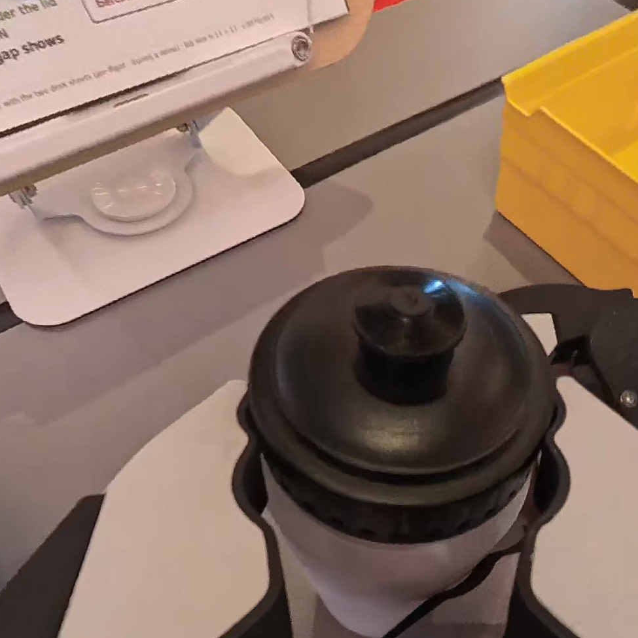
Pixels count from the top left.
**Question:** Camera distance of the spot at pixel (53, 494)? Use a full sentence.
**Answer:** Looking through the camera, the spot at pixel (53, 494) is about 0.325 metres away.

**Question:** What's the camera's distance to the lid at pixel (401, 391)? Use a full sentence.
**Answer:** In this image, the depth of the lid at pixel (401, 391) is roughly 0.102 metres.

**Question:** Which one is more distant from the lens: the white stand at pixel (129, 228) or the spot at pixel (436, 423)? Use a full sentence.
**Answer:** Depth comparison of the white stand at pixel (129, 228) and the spot at pixel (436, 423): the farther is the white stand at pixel (129, 228).

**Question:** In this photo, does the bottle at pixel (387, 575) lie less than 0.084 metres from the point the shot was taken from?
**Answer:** No

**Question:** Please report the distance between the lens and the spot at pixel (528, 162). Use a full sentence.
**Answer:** Looking through the camera, the spot at pixel (528, 162) is about 0.373 metres away.

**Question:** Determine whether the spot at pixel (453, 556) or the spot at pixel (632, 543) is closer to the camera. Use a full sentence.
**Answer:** Of the spot at pixel (453, 556) and the spot at pixel (632, 543), the shallower in depth is the spot at pixel (632, 543).

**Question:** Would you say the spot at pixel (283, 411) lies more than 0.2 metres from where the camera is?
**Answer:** No

